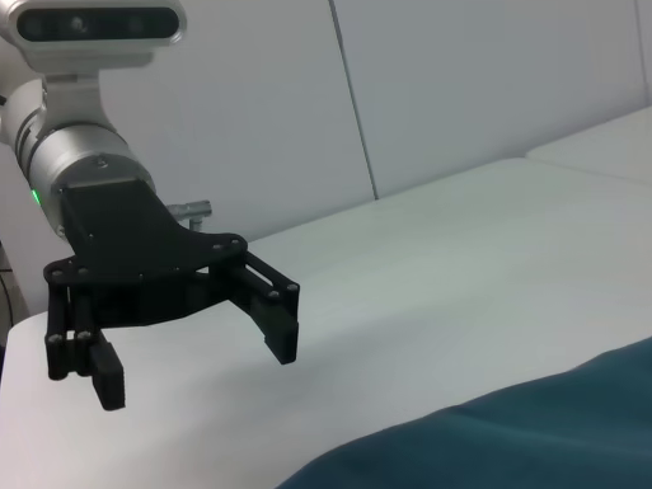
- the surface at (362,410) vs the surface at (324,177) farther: surface at (324,177)
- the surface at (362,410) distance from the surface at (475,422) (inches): 3.3
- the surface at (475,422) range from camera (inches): 15.6
